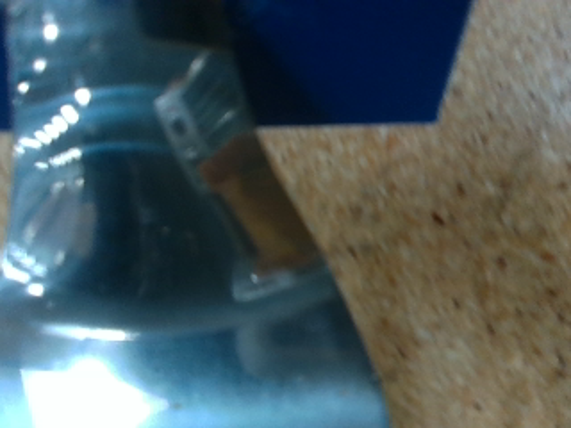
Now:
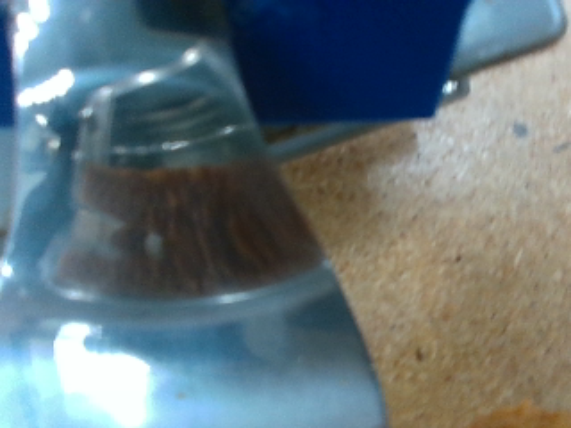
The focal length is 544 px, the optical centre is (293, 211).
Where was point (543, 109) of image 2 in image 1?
out of view
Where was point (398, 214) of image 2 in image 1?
out of view
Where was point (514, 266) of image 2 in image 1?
out of view
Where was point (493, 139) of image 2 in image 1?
out of view
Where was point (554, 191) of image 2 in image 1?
out of view
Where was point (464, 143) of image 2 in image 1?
out of view
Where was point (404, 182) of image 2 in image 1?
out of view
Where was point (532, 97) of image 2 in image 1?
out of view
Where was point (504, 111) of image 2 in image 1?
out of view
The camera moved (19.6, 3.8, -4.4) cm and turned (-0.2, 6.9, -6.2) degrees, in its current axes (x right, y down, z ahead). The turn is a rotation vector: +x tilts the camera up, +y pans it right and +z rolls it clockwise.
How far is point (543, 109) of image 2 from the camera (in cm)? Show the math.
Match in image 1: out of view, so can't triangulate
Depth ≈ 13.3 cm
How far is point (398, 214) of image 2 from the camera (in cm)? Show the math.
Match in image 1: out of view, so can't triangulate
Depth ≈ 13.1 cm
